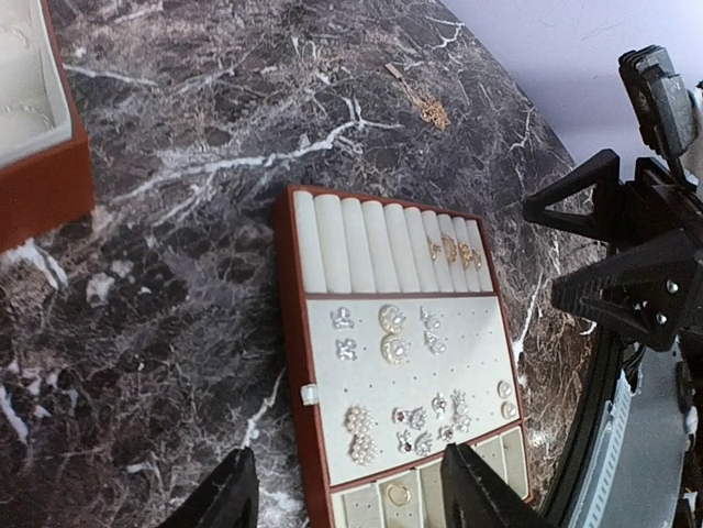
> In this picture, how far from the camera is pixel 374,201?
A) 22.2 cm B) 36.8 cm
A)
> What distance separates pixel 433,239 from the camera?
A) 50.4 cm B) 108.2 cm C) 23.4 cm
C)
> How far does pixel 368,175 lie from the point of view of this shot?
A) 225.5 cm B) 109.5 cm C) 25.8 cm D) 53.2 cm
C)
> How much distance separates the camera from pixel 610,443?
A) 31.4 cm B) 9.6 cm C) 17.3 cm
A)
